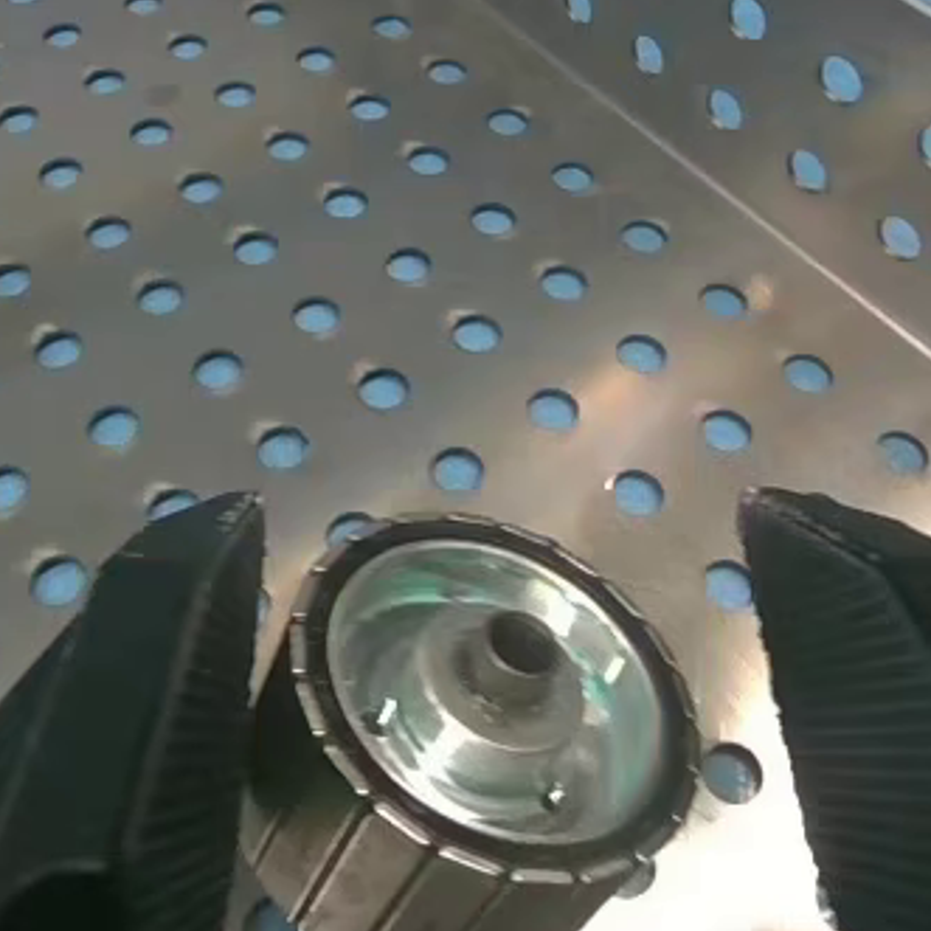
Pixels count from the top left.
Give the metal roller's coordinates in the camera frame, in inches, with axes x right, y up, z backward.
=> (0.3, -1.1, -3.8)
